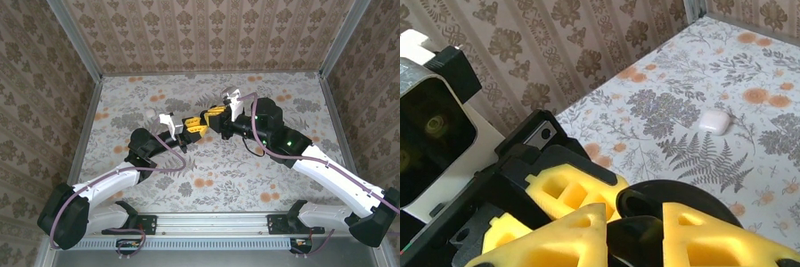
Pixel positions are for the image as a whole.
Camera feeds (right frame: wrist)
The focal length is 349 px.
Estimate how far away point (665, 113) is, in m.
0.63
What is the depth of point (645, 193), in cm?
11.0
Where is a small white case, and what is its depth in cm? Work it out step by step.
Location: (715, 120)
Endpoints: (701, 116), (729, 126)
Span in the image = √((729 - 701)² + (126 - 116)²) = 30 px
Real span ≈ 4.7 cm
Depth = focal length × real span / span in the image = 349 × 4.7 / 30 = 54.7 cm
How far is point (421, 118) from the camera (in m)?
0.12
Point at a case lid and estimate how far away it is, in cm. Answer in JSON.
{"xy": [698, 199], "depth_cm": 10.7}
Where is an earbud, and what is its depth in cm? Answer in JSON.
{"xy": [641, 254], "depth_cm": 8.8}
